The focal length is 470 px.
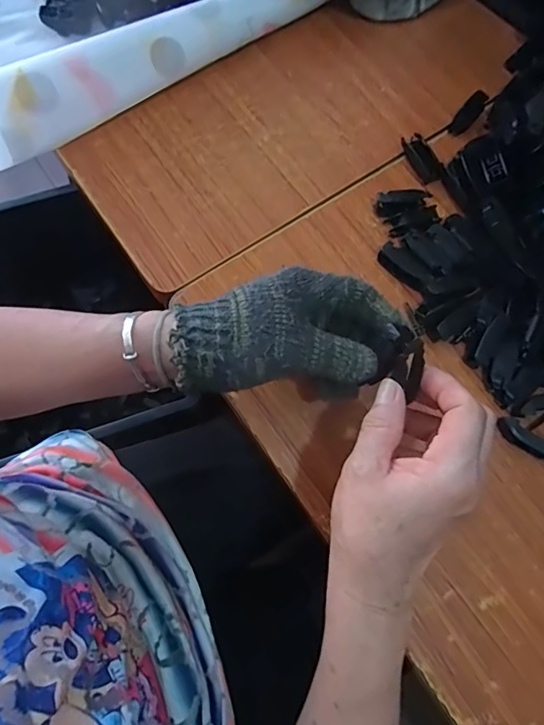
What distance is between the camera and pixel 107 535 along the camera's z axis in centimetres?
37.9

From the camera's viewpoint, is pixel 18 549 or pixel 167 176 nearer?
pixel 18 549

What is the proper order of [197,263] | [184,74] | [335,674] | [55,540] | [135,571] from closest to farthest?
1. [335,674]
2. [55,540]
3. [135,571]
4. [197,263]
5. [184,74]

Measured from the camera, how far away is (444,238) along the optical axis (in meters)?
0.410

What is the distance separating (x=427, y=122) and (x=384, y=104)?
0.149ft

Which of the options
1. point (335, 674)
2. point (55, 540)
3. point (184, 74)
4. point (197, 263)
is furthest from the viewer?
point (184, 74)

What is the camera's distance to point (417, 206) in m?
0.416

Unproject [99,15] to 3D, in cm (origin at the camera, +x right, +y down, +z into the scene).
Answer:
(-16.9, -34.1, 45.9)

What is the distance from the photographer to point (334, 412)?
37.2 centimetres

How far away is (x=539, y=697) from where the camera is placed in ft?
1.079

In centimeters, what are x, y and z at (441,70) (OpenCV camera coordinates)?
(17.3, -29.9, 47.8)

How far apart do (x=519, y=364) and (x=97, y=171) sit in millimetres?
405

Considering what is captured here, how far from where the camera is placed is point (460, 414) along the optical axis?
10.19 inches

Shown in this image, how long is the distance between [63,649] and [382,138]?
474 millimetres

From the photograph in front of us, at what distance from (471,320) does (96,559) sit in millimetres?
356

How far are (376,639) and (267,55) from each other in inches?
20.24

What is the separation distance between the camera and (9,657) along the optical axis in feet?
0.709

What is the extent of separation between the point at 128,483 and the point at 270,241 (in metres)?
0.256

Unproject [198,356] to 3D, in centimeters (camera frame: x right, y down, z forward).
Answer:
(-4.6, -0.4, 29.3)

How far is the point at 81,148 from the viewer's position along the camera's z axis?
43.7 centimetres

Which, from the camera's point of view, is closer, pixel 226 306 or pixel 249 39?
pixel 226 306

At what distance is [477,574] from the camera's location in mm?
351

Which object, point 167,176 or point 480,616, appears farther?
point 167,176
